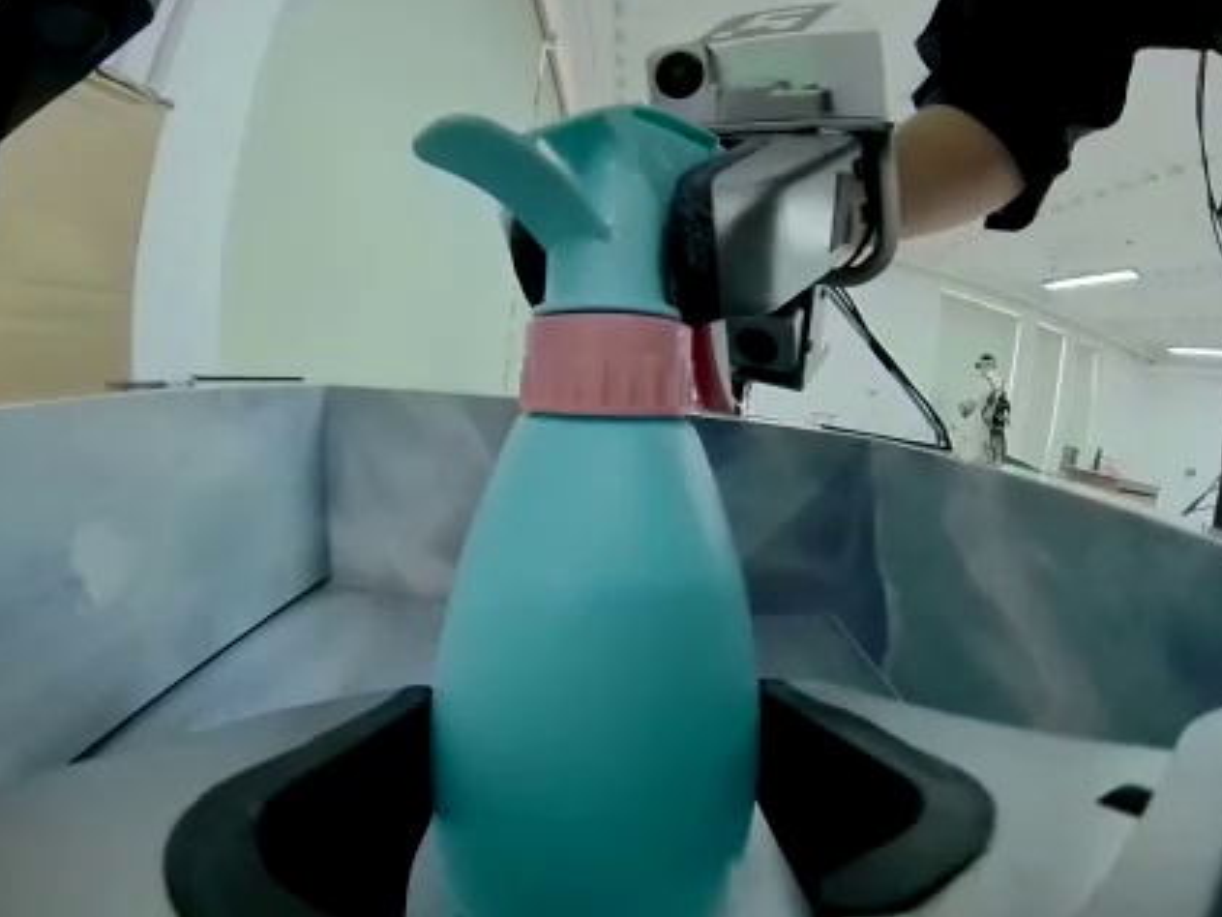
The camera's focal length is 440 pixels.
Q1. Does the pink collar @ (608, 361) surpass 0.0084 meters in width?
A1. Yes.

